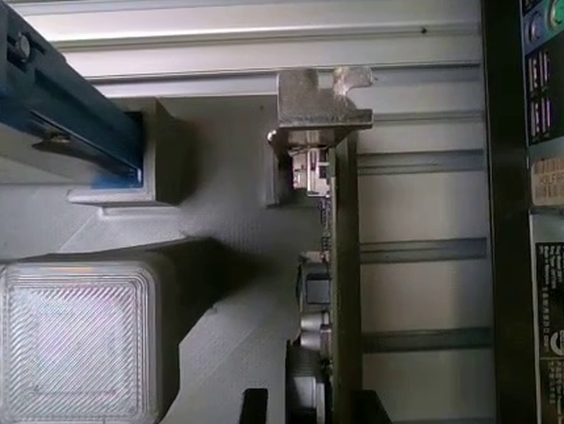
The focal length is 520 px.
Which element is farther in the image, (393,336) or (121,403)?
(393,336)

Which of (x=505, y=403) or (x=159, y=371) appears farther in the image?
(x=505, y=403)

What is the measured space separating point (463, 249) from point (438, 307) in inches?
1.11

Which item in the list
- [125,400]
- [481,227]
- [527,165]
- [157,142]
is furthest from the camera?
[481,227]

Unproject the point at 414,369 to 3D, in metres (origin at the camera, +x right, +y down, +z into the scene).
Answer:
(0.059, 0.070, 0.231)

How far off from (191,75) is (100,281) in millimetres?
169

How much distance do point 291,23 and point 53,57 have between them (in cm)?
14.1

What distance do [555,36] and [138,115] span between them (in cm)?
15.6

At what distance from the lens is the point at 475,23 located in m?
0.24

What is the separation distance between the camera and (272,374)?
22.4cm

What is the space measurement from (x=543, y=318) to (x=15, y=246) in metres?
0.23

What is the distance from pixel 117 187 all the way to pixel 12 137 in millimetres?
68

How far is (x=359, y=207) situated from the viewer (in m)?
0.23

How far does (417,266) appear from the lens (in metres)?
0.23

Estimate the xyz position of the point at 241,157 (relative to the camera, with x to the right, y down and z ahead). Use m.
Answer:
(-0.018, -0.024, 0.227)

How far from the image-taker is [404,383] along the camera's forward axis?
0.756ft

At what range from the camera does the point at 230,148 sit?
8.94 inches

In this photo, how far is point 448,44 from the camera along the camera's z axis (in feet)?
0.77

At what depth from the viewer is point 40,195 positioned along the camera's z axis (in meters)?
0.22

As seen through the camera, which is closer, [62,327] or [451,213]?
[62,327]

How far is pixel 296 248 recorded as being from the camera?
0.23m

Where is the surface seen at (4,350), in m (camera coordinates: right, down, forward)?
(-0.045, 0.023, 0.083)

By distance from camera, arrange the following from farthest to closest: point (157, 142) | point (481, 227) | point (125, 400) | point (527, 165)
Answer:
point (481, 227) → point (527, 165) → point (157, 142) → point (125, 400)
